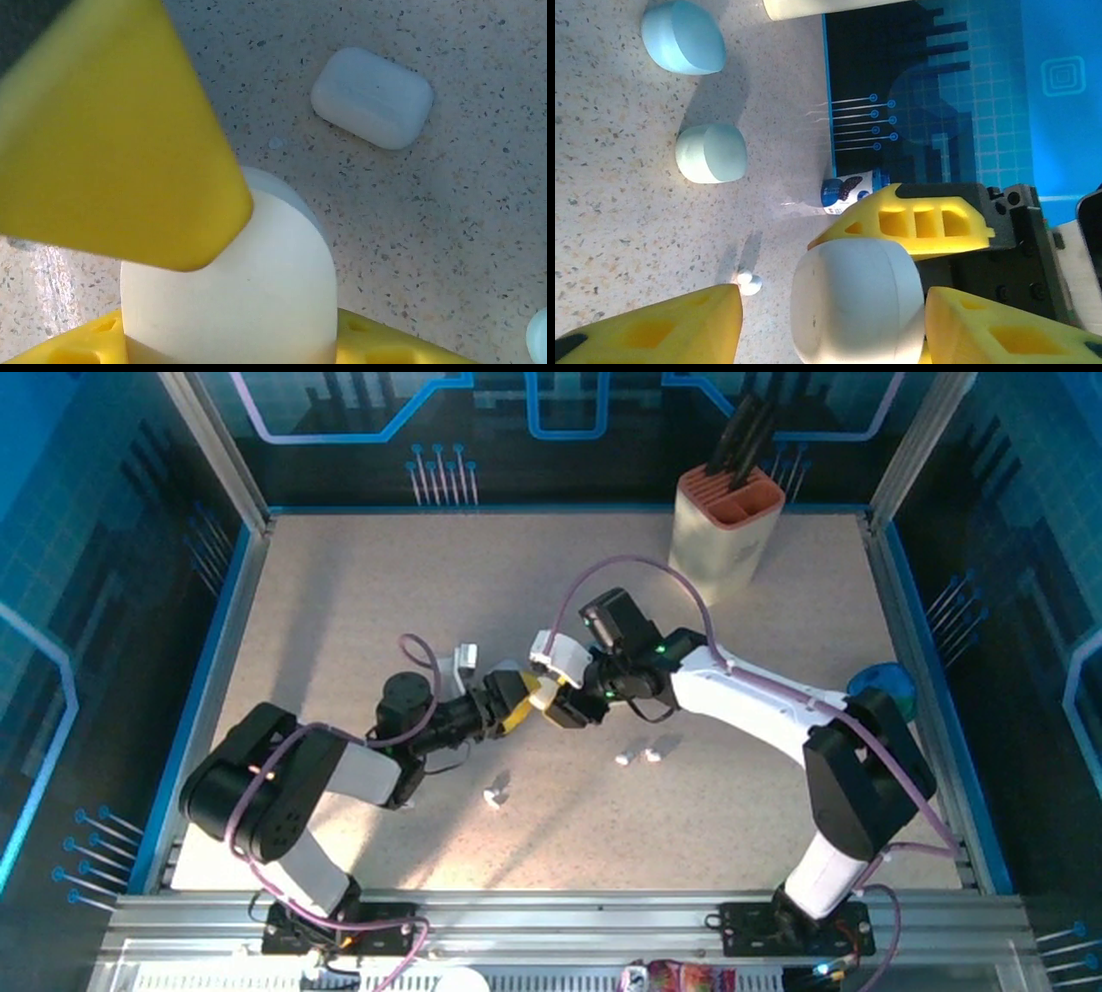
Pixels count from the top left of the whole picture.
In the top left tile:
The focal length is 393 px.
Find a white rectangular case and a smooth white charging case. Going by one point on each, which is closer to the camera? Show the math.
White rectangular case: at (372, 99), depth ≈ 19.9 cm
Smooth white charging case: at (232, 314), depth ≈ 6.7 cm
Compare the depths: 6.7 < 19.9
Closer: smooth white charging case
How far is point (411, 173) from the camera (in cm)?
21.0
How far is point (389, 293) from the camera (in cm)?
19.6
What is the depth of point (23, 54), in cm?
3.7
